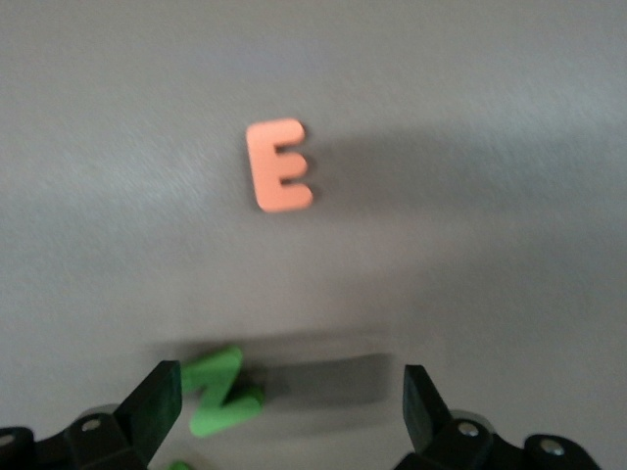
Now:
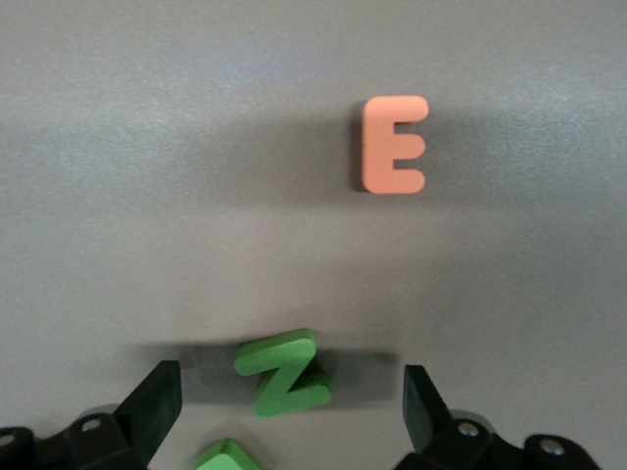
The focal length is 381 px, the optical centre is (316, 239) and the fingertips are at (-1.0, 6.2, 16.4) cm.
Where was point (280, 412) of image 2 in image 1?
[217, 428]
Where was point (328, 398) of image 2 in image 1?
[259, 411]
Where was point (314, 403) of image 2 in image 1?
[246, 418]
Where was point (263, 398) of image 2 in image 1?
[199, 415]
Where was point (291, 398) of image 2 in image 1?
[224, 414]
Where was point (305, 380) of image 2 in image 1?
[237, 395]
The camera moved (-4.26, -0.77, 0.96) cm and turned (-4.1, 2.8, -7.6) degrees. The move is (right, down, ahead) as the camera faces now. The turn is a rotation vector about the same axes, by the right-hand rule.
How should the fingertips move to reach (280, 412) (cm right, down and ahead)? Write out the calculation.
In image 1: (217, 428)
Lens distortion: small
With the camera's turn undone = (217, 428) rotated by (4.1, -2.8, 7.6) degrees = (178, 382)
Disparity in x = 178 - 280 = -102 px
Pixels from centre = 178 - 316 = -138 px
Depth = (focal length * move right - pixels from centre * move ahead) / disparity = (381 * (-4.26) - (-138) * 0.96) / (-102) = (-1623.06 - (-132.48)) / (-102) = -1490.58 / (-102) = 14.6 cm
Right of the camera = (x - centre x) * depth / focal length = (280 - 316) * 14.6 / 381 = -1.4 cm
Down from the camera = (y - centre y) * depth / focal length = (412 - 239) * 14.6 / 381 = 6.6 cm
Offset = (right, down, depth) - fingertips = (-1.4, 6.6, 14.6) - (-1.0, 6.2, 16.4) = (-0.4, 0.4, -1.8) cm
Is that point where the fingertips would close? yes
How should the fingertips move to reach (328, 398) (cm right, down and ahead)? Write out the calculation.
In image 1: (259, 411)
Lens distortion: small
With the camera's turn undone = (259, 411) rotated by (4.1, -2.8, 7.6) degrees = (222, 371)
Disparity in x = 222 - 328 = -106 px
Pixels from centre = 222 - 316 = -94 px
Depth = (focal length * move right - pixels from centre * move ahead) / disparity = (381 * (-4.26) - (-94) * 0.96) / (-106) = (-1623.06 - (-90.24)) / (-106) = -1532.82 / (-106) = 14.5 cm
Right of the camera = (x - centre x) * depth / focal length = (328 - 316) * 14.5 / 381 = 0.5 cm
Down from the camera = (y - centre y) * depth / focal length = (398 - 239) * 14.5 / 381 = 6.1 cm
Offset = (right, down, depth) - fingertips = (0.5, 6.1, 14.5) - (-1.0, 6.2, 16.4) = (1.5, -0.1, -1.9) cm
Is that point where the fingertips would close? yes
